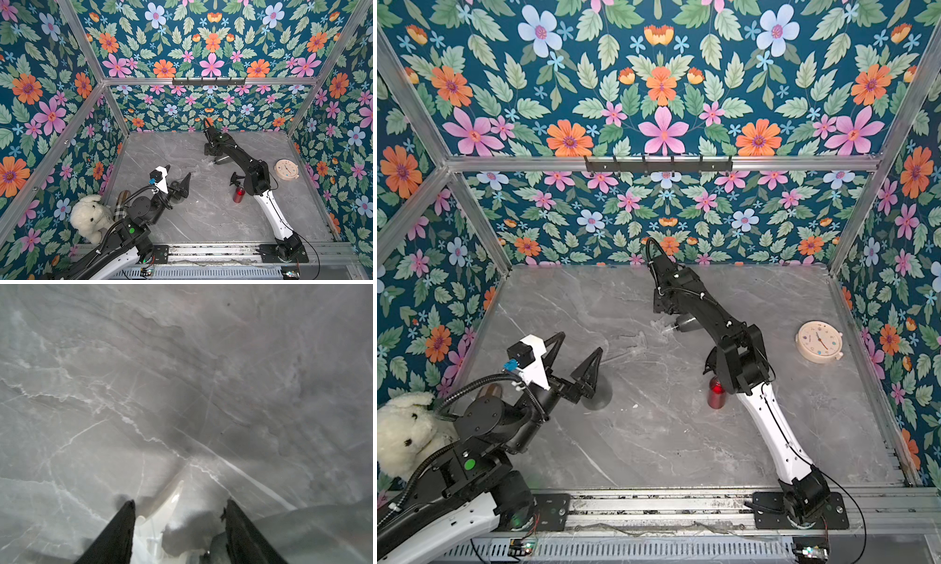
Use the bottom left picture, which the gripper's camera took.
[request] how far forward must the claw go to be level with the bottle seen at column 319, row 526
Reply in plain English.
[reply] Looking down the gripper's axis, the fingertips are behind the bottle seen at column 319, row 526 by 0.6 in.
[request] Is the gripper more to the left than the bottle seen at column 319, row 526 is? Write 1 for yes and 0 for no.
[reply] 1
